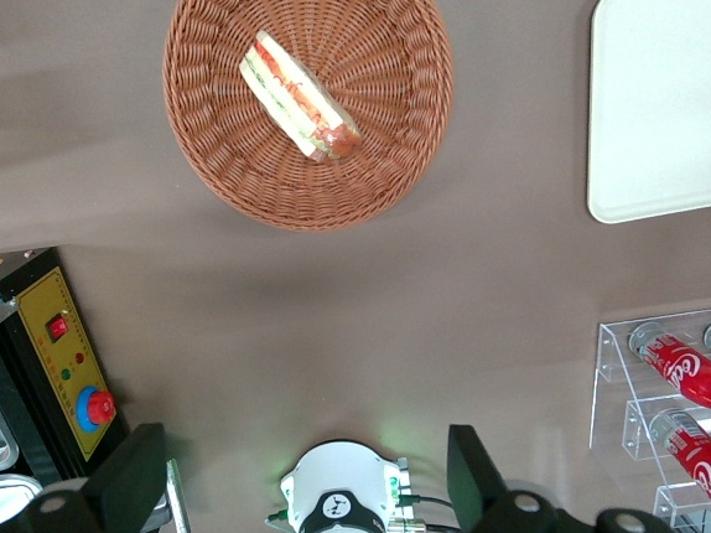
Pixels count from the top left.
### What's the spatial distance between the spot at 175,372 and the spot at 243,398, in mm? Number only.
104

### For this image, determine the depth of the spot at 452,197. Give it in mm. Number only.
597

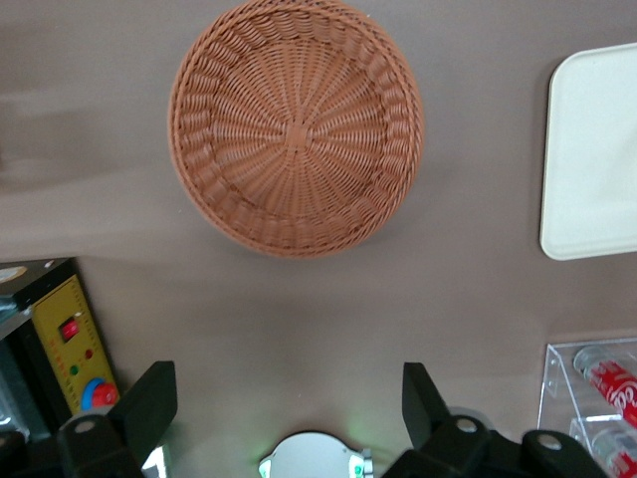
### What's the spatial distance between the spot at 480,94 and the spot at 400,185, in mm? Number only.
154

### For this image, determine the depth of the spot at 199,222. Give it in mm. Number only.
540

